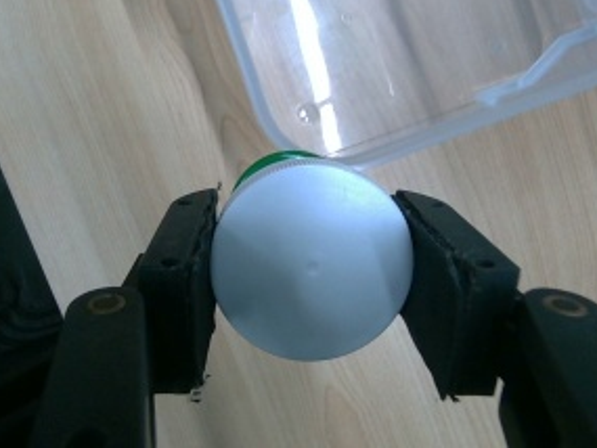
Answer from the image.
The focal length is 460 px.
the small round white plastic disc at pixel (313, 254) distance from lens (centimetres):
8.2
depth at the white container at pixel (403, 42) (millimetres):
267
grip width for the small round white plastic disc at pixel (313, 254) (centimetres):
3.8
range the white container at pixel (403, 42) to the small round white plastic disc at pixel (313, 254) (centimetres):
22.3
